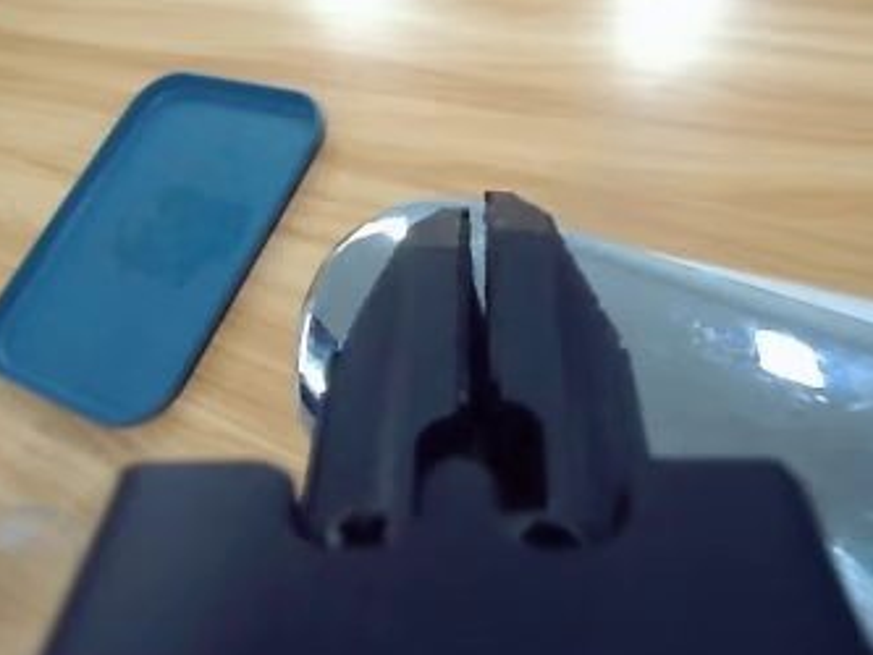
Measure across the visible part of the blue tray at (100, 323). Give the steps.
Actual size ≈ 23.4 cm
Opposite edges: (55, 403), (239, 83)
Apparent size = sqrt((239 - 55)^2 + (403 - 83)^2) = 369 px
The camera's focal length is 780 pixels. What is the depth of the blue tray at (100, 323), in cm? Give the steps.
Depth = focal length * actual size / apparent size = 780 * 23.4 / 369 = 49.5 cm
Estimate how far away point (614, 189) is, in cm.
40.4
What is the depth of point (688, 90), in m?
0.417
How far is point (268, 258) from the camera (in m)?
0.461
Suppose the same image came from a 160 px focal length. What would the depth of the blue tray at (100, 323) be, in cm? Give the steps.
Depth = focal length * actual size / apparent size = 160 * 23.4 / 369 = 10.1 cm
